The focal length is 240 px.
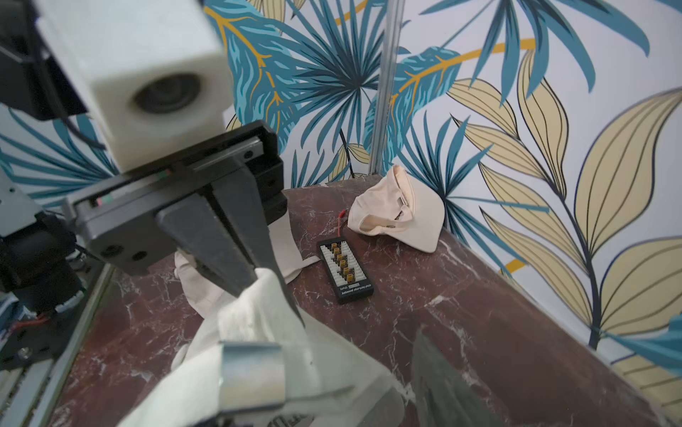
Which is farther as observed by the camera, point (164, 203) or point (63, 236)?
point (63, 236)

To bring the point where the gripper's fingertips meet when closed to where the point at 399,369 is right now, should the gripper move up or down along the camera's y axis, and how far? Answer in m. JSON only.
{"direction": "down", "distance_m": 0.157}

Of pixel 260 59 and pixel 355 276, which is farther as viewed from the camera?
pixel 260 59

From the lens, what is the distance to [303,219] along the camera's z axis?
61.1 cm

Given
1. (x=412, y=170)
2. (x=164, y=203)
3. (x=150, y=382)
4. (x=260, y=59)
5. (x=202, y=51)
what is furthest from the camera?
(x=412, y=170)

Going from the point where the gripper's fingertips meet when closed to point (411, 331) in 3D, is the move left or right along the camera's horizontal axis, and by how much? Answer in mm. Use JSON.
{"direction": "right", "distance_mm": 121}

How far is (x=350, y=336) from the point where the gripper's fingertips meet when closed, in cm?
30.6

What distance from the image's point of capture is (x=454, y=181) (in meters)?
0.595

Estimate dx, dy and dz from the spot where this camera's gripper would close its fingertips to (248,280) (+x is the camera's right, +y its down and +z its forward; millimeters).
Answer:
(-39, -22, 12)

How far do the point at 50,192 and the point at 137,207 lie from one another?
2.513 feet

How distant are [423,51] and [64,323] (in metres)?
0.873

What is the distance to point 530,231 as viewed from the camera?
1.489 feet

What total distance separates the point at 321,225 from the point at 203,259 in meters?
0.492

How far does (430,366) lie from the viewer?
74 millimetres

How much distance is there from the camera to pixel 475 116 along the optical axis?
51.7 centimetres

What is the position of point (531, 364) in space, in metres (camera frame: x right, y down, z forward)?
(0.287, 0.211, 0.349)

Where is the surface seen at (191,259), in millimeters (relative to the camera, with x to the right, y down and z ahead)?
(-80, 25, 134)

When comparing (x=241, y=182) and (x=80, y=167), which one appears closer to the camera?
(x=241, y=182)

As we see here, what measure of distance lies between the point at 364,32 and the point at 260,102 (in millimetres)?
344

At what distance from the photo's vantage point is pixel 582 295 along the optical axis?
0.397m

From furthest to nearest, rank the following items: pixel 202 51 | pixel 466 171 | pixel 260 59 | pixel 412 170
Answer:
pixel 412 170, pixel 260 59, pixel 466 171, pixel 202 51

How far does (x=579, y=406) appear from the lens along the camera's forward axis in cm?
31.1

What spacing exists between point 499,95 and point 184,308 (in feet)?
2.232

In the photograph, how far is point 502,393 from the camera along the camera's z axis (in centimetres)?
31.9

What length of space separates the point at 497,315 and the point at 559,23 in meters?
0.447

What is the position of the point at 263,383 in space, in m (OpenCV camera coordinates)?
(-0.021, 0.047, 0.069)

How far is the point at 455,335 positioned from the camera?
380 mm
